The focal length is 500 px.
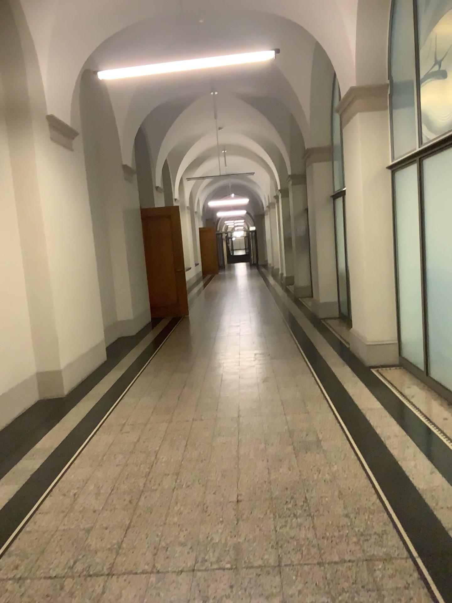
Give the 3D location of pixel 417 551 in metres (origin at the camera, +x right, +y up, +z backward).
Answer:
(0.89, -1.18, -2.37)

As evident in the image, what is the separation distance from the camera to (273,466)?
11.0ft

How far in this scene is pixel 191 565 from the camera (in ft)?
7.84

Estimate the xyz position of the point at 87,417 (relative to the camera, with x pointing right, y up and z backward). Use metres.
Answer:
(-1.29, -1.08, -4.64)

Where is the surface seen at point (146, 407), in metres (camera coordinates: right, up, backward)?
(-0.77, -1.02, -4.76)

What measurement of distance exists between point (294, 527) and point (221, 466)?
35.5 inches

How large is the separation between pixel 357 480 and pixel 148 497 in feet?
4.20

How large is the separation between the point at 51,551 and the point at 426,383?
3.67 m

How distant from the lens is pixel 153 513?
287 centimetres

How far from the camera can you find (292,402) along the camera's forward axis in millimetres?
4633

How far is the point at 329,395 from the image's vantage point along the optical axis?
475 centimetres

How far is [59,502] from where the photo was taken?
10.1 feet

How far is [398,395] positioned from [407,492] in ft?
5.91

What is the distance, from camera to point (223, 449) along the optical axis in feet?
12.1

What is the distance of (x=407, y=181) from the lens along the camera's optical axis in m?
4.86

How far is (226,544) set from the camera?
2.53 meters
